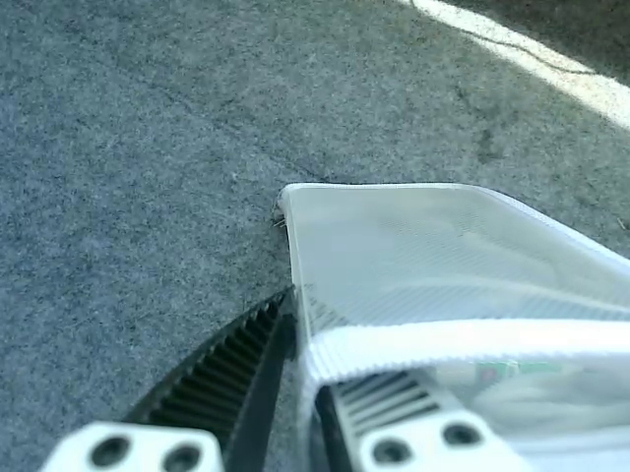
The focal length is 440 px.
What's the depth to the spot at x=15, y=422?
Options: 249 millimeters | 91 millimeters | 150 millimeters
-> 249 millimeters
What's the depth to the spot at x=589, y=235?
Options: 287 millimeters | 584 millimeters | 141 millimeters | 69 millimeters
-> 287 millimeters
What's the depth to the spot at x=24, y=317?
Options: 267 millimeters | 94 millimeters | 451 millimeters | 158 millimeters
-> 267 millimeters
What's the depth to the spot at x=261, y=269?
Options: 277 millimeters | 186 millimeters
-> 277 millimeters
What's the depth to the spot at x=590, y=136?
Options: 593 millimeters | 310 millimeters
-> 310 millimeters
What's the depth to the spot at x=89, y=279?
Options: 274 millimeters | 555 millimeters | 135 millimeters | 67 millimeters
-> 274 millimeters
